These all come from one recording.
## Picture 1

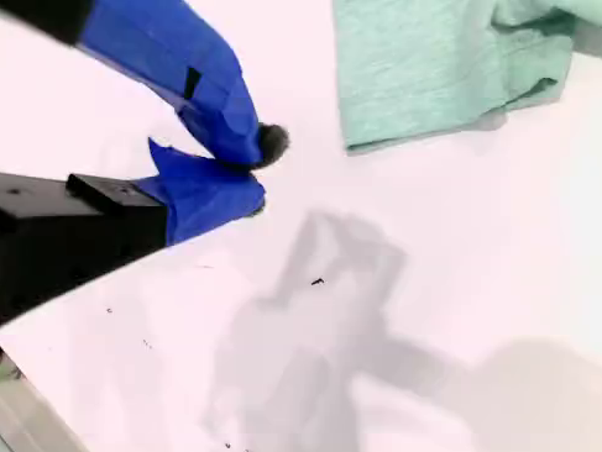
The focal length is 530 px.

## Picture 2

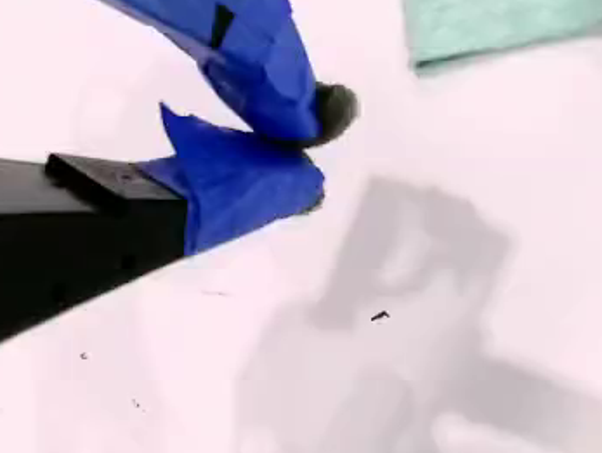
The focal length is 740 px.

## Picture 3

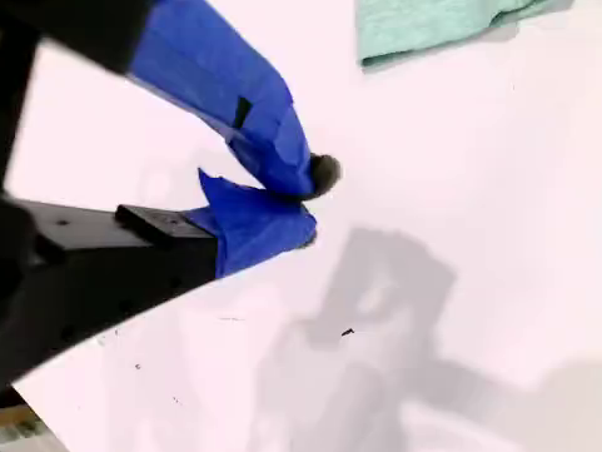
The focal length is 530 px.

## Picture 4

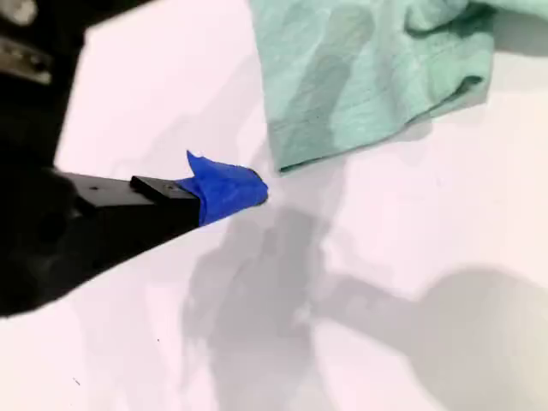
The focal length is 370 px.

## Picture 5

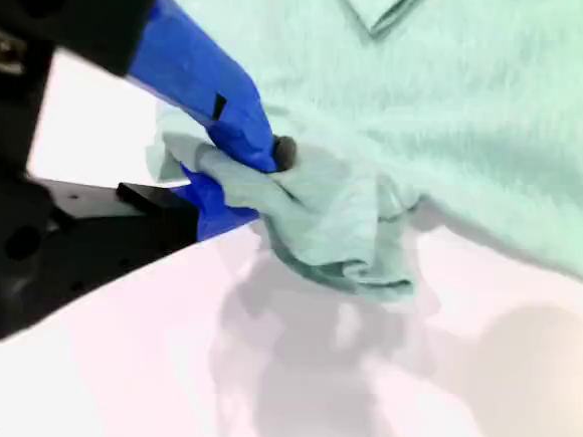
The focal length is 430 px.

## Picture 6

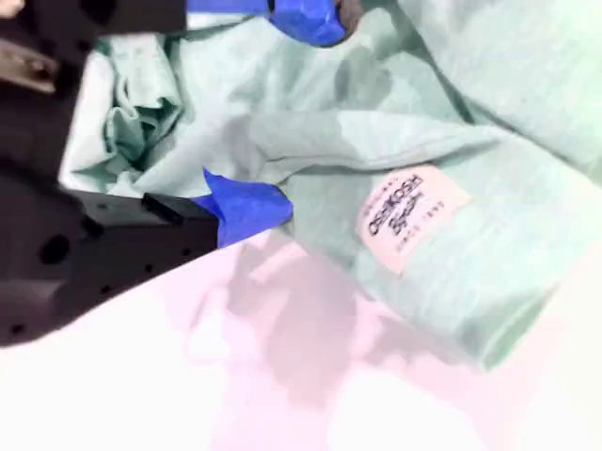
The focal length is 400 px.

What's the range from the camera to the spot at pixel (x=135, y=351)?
7.5 inches.

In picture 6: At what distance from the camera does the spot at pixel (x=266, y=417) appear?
5.9 inches.

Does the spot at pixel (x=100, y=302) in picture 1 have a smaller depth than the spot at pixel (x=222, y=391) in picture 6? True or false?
False.

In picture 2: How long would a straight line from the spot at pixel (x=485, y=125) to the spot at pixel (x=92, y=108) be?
6.0 inches.

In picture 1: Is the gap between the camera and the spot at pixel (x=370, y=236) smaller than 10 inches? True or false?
True.

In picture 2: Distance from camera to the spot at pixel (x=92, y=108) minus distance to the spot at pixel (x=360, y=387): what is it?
3.1 inches.

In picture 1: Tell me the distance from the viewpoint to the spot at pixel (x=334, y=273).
7.4 inches.

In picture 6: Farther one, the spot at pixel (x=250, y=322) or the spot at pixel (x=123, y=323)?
The spot at pixel (x=123, y=323).

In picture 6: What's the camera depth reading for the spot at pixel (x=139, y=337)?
7.5 inches.

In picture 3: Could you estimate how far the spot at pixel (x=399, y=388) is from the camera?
6.6 inches.

